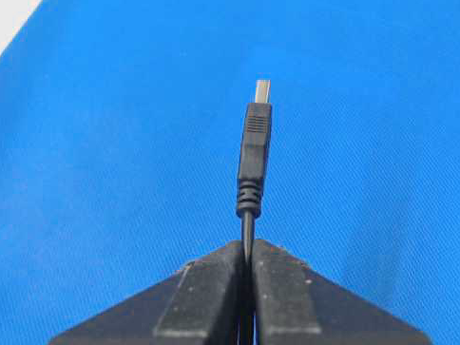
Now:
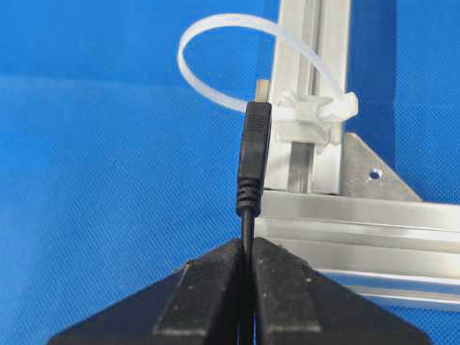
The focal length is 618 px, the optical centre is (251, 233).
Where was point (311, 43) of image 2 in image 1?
out of view
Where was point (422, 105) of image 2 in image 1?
out of view
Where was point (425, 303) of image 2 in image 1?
out of view
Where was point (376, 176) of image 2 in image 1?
out of view
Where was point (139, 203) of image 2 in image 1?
out of view
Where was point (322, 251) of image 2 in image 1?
out of view
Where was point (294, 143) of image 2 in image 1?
out of view
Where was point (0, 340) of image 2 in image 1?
out of view
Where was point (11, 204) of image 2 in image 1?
out of view
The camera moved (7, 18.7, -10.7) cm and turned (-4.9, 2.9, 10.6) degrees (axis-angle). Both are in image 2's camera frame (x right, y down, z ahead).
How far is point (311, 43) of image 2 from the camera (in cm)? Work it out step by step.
Same point in image 1: out of view, so can't triangulate
Depth ≈ 24.9 cm
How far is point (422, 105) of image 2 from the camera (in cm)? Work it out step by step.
Same point in image 1: out of view, so can't triangulate
Depth ≈ 26.5 cm
